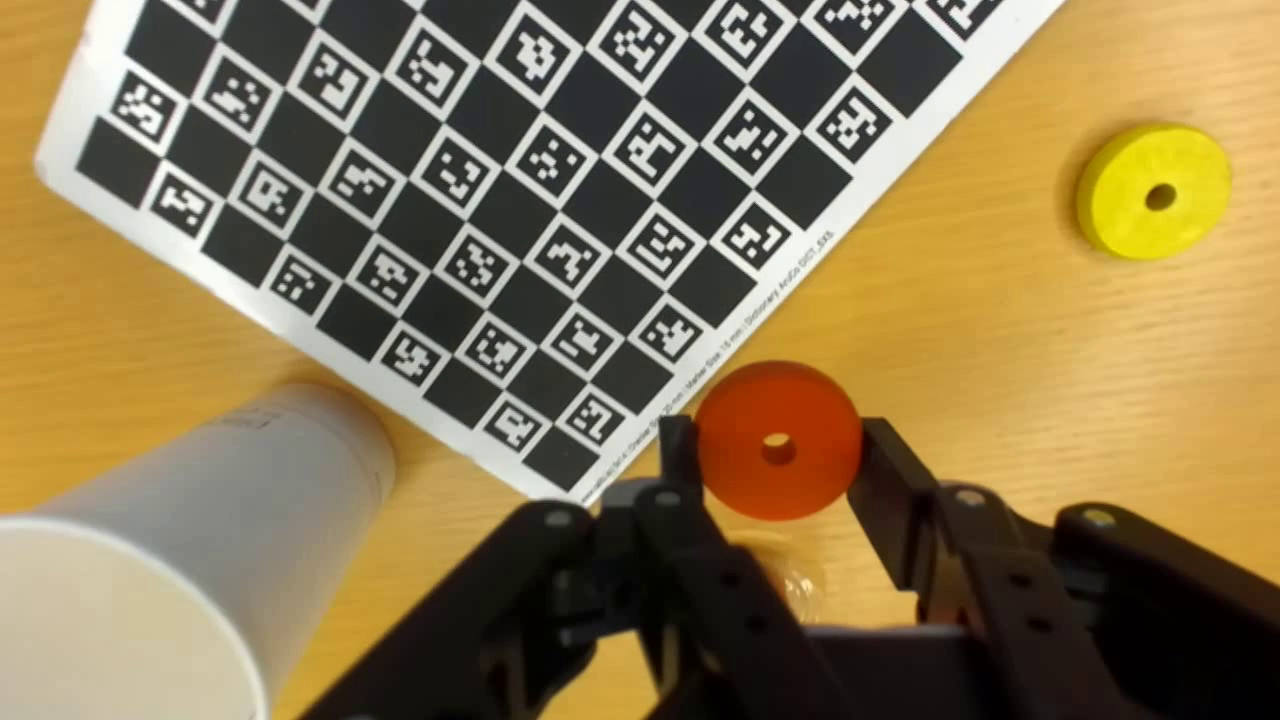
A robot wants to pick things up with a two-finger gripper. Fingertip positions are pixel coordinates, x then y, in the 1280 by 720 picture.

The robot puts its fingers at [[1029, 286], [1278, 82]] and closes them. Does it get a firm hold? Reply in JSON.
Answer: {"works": true}

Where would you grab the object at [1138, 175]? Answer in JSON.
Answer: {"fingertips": [[1084, 288], [1214, 84]]}

